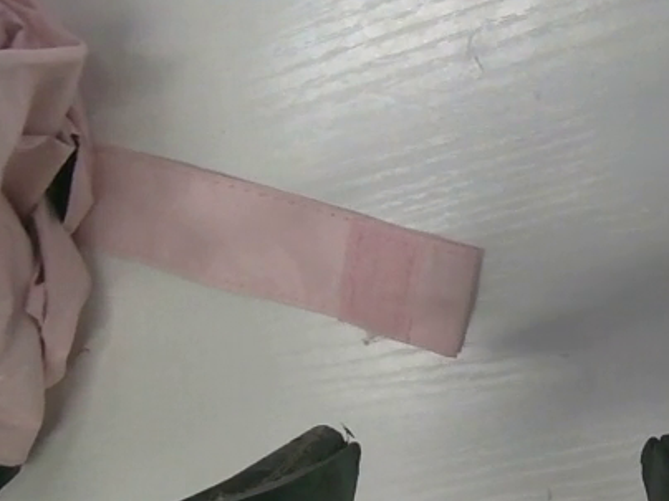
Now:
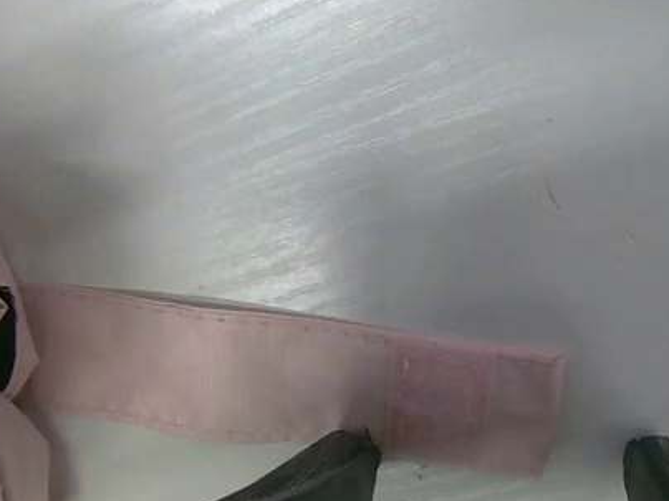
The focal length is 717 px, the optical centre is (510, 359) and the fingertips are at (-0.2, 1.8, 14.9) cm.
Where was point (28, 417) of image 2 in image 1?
[80, 252]
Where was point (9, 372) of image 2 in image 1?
[66, 202]
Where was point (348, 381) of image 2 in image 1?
[315, 249]
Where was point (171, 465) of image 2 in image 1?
[182, 309]
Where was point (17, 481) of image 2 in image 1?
[57, 294]
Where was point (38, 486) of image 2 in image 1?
[73, 306]
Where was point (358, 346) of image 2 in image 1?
[326, 221]
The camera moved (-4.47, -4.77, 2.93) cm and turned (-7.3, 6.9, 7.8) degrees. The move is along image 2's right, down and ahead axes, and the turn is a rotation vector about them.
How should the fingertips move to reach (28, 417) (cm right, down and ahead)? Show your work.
In image 1: (80, 252)
Lens distortion: small
With the camera's turn undone = (80, 252) rotated by (7.3, -6.9, -7.8) degrees = (-78, 216)
Parallax in y = 216 - 417 = -201 px
Pixels from centre = 216 - 359 = -143 px
Depth = (focal length * move down - pixels from centre * move ahead) / parallax = (717 * (-4.77) - (-143) * 2.93) / (-201) = (-3420.09 - (-418.99)) / (-201) = -3001.1 / (-201) = 14.9 cm
Right of the camera = (x - centre x) * depth / focal length = (28 - 510) * 14.9 / 717 = -10.0 cm
Down from the camera = (y - centre y) * depth / focal length = (417 - 359) * 14.9 / 717 = 1.2 cm
Offset = (right, down, depth) - fingertips = (-10.0, 1.2, 14.9) - (-0.2, 1.8, 14.9) = (-9.8, -0.6, 0.0) cm
Between the fingers? no
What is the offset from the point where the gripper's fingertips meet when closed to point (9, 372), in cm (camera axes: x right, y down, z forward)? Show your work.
In image 1: (66, 202)
Lens distortion: small
With the camera's turn undone = (66, 202) rotated by (7.3, -6.9, -7.8) degrees = (-109, 161)
Parallax in y = 161 - 372 = -211 px
Pixels from centre = 161 - 359 = -198 px
Depth = (focal length * move down - pixels from centre * move ahead) / parallax = (717 * (-4.77) - (-198) * 2.93) / (-211) = (-3420.09 - (-580.14)) / (-211) = -2839.95 / (-211) = 13.5 cm
Right of the camera: about -9.6 cm
Down from the camera: about 0.3 cm
Offset = (right, down, depth) - fingertips = (-9.6, 0.3, 13.5) - (-0.2, 1.8, 14.9) = (-9.4, -1.5, -1.4) cm
Between the fingers? no
